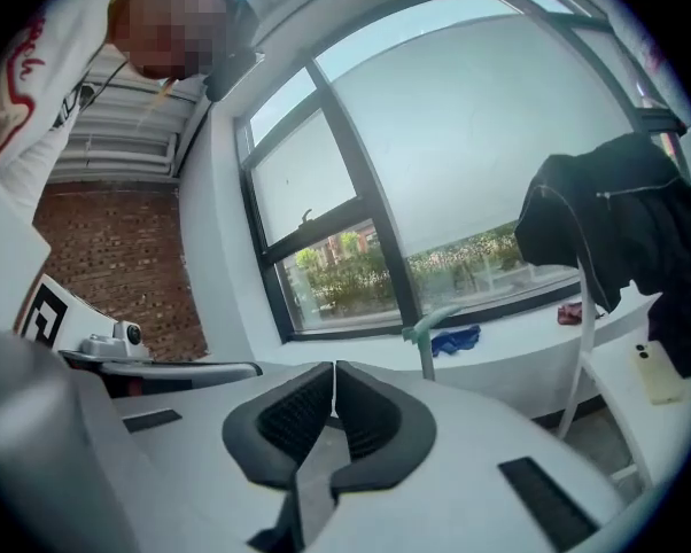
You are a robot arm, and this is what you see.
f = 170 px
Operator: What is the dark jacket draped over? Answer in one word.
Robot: Chair
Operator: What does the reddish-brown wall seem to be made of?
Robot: It seems to be made of bricks.
Operator: From where this photo was taken, how far away is pixel (208, 192)? [mm] Just the number.
Robot: 1044
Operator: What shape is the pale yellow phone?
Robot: Rectangle with rounded corners
Operator: Depth estimate for pixel (482, 337), please. [mm] Just the number.
Robot: 531
